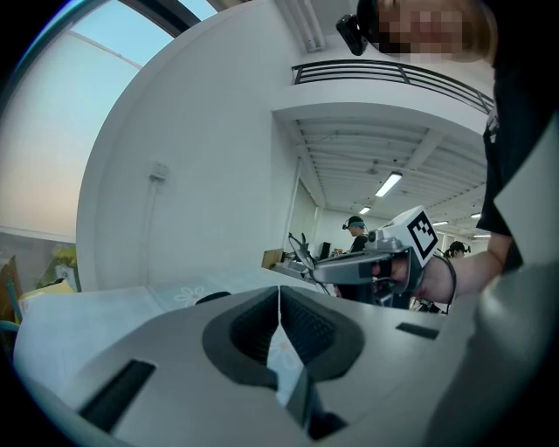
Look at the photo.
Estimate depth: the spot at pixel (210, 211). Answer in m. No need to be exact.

0.9

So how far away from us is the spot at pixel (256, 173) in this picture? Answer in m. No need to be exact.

1.3

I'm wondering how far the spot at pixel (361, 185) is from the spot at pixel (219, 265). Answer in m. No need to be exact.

3.4

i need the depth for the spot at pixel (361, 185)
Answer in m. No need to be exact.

2.9

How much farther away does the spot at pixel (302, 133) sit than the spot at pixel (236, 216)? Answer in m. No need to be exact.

0.7

